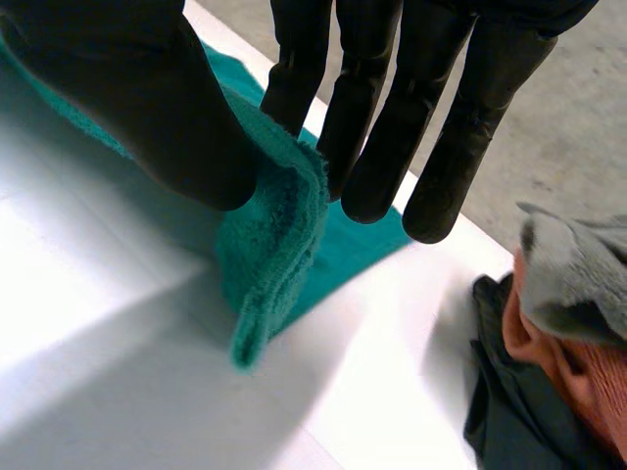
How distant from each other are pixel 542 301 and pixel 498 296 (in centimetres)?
18.0

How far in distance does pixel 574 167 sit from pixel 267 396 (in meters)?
0.580

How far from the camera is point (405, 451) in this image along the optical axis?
194 mm

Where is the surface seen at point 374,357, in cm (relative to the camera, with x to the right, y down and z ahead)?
(4.0, 7.7, 23.7)

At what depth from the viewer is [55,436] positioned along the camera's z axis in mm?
122

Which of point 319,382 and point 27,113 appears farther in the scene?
point 27,113

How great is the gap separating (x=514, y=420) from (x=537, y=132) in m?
0.487

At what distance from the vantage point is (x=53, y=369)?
13.6 centimetres

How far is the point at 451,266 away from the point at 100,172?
0.346m

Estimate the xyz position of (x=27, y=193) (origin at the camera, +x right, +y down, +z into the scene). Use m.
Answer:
(-0.138, -0.019, 0.187)

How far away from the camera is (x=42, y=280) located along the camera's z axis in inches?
6.23

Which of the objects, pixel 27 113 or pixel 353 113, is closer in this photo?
pixel 353 113

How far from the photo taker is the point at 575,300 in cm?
16.9

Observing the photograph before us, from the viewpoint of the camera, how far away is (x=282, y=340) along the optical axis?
20.7cm

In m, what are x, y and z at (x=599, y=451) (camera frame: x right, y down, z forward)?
(0.149, 0.113, 0.197)

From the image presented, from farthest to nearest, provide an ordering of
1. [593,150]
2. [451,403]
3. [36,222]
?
1. [593,150]
2. [451,403]
3. [36,222]

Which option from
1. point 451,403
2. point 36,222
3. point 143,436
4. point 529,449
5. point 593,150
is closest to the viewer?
point 143,436

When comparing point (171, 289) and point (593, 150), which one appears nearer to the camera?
point (171, 289)

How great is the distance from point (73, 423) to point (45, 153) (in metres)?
0.155

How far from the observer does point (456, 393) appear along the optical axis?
25.4cm

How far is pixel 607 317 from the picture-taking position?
0.561ft

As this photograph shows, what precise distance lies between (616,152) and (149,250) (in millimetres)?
617

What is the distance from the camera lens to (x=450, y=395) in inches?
9.79
